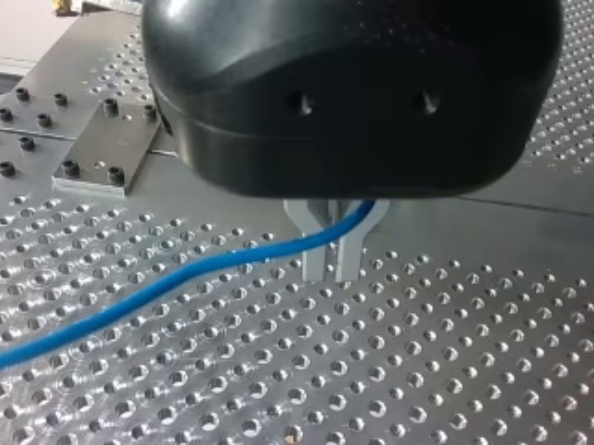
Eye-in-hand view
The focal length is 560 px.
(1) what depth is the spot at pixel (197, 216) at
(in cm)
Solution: 36.6 cm
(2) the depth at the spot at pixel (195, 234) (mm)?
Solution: 354 mm
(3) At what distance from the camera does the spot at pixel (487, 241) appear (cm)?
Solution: 37.8 cm
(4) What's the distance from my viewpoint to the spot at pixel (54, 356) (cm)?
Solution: 28.1 cm
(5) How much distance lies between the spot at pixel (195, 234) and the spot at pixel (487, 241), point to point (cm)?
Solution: 19.2 cm
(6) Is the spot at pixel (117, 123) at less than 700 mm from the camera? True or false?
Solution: true
